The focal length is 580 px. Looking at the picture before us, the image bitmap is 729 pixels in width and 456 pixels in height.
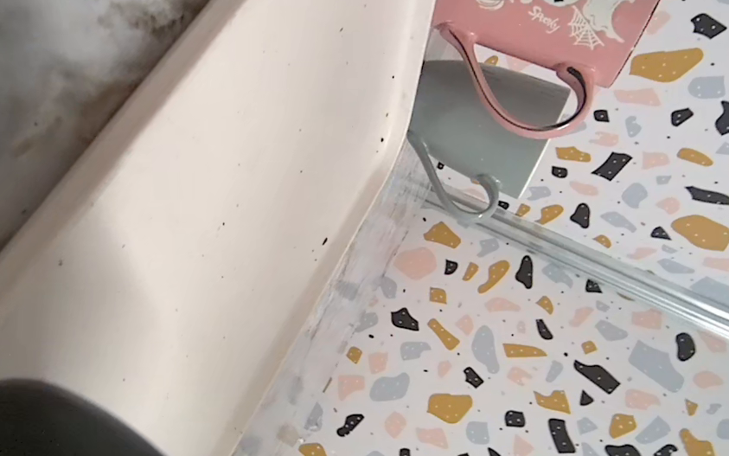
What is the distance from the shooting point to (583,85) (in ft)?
1.242

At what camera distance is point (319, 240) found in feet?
1.262

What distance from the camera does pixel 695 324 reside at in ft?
3.174

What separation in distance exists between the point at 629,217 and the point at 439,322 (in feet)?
0.922

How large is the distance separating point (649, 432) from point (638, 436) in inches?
0.64

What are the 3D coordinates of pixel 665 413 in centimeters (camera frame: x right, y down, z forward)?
(38.7, 23.3, 91.7)

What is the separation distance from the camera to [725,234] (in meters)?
0.846

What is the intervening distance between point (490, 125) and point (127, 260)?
0.332 metres

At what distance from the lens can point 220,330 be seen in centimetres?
27.1

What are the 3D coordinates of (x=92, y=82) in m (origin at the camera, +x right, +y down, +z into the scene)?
(-0.061, -0.031, 0.121)

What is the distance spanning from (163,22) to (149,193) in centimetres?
4.5

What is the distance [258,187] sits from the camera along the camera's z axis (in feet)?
0.784

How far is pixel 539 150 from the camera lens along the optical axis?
43.8 cm

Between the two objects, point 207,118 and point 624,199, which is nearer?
point 207,118

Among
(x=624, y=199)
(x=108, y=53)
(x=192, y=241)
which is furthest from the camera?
(x=624, y=199)

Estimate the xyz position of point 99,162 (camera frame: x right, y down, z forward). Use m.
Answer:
(-0.060, -0.014, 0.121)

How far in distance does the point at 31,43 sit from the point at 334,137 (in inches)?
8.70

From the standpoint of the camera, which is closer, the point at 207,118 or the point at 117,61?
the point at 117,61

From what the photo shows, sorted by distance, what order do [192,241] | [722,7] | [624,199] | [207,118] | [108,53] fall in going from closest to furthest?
[108,53] → [207,118] → [192,241] → [722,7] → [624,199]

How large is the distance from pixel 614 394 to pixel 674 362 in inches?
3.87

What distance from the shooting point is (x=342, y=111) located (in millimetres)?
309

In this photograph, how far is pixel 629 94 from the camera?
0.742 meters

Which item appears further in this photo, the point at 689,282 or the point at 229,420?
the point at 689,282
